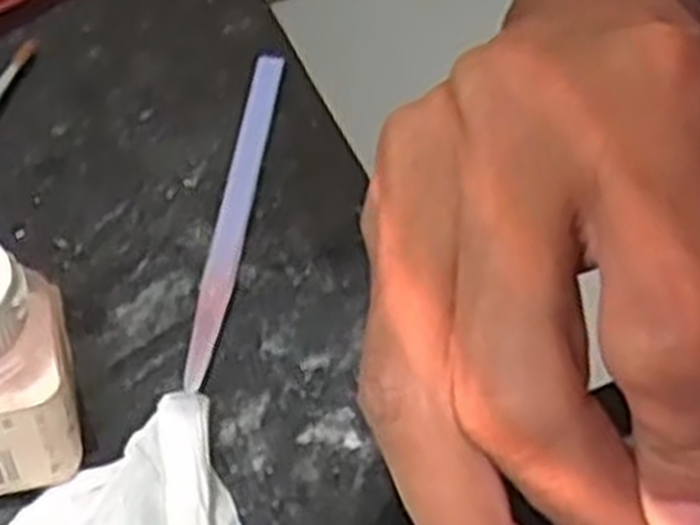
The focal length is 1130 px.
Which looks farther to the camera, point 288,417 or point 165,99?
point 165,99

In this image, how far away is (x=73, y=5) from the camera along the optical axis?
41.4 centimetres

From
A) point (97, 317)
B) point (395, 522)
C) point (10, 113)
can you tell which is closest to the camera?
point (395, 522)

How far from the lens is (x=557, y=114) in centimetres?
17.6

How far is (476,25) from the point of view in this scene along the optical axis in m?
1.761

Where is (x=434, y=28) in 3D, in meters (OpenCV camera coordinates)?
(0.127, -0.355, 1.717)

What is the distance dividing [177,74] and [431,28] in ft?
4.481

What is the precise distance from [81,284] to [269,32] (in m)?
0.127

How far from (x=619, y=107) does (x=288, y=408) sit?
0.167 meters

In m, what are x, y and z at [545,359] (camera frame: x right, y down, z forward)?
(0.028, 0.014, 0.168)

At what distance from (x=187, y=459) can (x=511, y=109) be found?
0.148m

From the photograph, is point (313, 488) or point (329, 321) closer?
point (313, 488)

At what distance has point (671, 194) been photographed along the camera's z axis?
15.8 cm

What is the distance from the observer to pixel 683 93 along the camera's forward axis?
0.166 meters

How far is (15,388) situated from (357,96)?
4.701ft

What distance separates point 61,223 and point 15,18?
0.352 ft

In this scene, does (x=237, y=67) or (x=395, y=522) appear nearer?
(x=395, y=522)

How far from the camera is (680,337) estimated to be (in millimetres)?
151

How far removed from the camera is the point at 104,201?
1.169ft

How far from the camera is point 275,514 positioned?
0.970 feet

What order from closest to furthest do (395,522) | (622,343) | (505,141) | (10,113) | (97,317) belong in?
(622,343), (505,141), (395,522), (97,317), (10,113)

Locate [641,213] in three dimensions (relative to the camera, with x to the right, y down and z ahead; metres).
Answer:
(0.040, -0.007, 0.159)

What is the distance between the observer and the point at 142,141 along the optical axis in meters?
0.374
